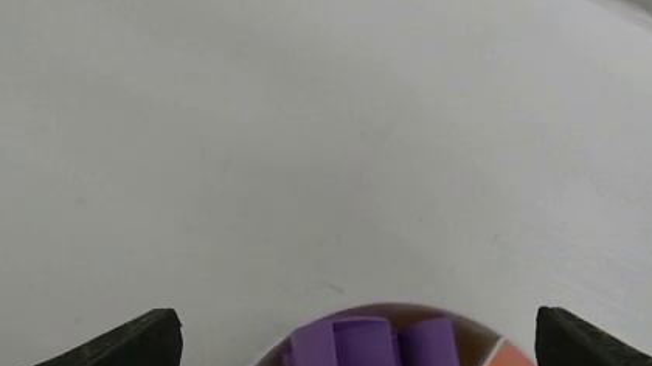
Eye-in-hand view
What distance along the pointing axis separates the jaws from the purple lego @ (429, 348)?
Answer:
The purple lego @ (429, 348) is 36 mm ahead.
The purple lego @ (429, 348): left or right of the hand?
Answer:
Confirmed: right.
